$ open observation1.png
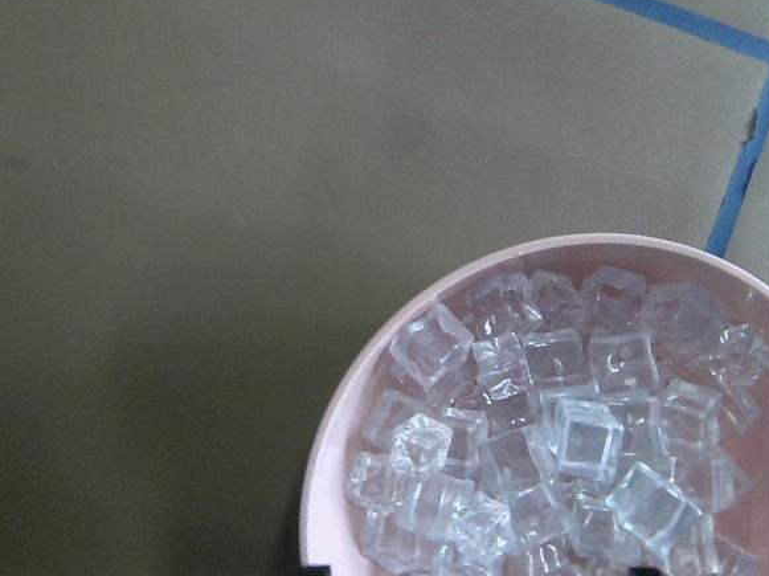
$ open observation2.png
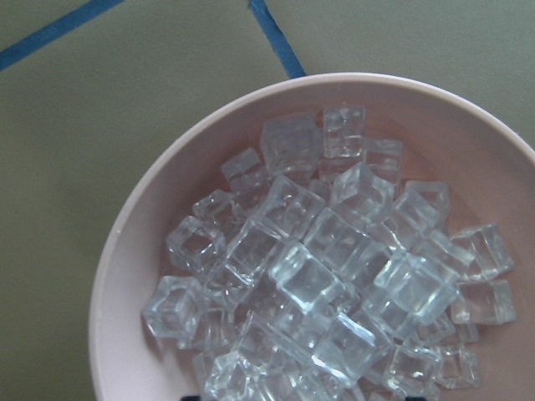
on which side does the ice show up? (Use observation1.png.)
right
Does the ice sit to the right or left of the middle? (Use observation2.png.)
right
